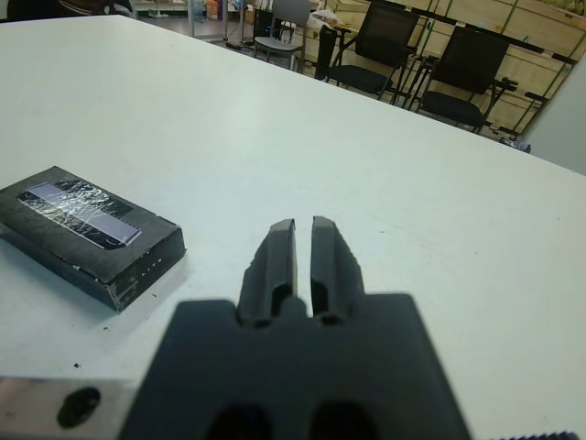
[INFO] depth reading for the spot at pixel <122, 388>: 0.123 m.
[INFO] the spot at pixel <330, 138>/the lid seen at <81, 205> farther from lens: The spot at pixel <330, 138>.
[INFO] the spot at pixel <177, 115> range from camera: 0.359 m.
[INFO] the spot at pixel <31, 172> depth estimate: 0.218 m.
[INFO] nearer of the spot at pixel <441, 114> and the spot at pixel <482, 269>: The spot at pixel <482, 269>.
